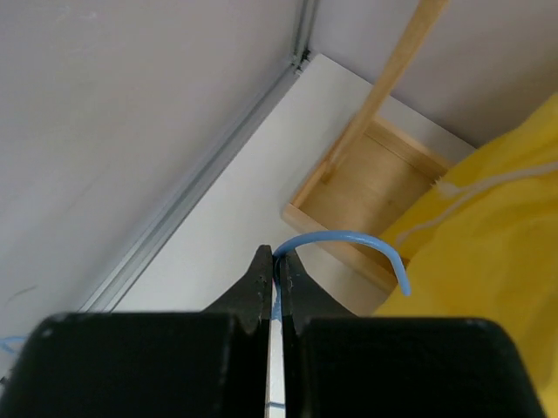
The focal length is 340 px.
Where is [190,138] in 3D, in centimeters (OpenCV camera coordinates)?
(-14.1, -11.3, 54.0)

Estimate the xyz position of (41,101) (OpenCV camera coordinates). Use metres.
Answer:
(-0.191, -0.087, 0.274)

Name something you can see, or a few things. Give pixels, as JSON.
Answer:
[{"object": "blue wire hanger", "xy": [349, 237]}]

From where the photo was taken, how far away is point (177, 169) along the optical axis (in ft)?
1.839

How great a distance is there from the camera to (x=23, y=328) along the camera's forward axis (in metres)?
0.437

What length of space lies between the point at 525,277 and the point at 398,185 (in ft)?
1.362

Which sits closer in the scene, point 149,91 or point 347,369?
point 347,369

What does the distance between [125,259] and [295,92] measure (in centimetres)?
43.3

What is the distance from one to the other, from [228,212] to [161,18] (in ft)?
1.026

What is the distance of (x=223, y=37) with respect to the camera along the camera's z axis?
464 millimetres

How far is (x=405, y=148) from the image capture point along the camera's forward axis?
598 mm

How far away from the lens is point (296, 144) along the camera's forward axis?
0.635 metres

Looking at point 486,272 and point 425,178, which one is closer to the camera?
point 486,272

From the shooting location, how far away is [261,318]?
0.073m

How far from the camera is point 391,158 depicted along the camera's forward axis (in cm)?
62.7

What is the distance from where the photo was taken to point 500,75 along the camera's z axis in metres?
0.510

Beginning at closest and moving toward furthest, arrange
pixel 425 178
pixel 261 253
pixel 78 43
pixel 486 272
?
pixel 261 253
pixel 486 272
pixel 78 43
pixel 425 178

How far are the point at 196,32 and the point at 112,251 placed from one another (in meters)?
0.334
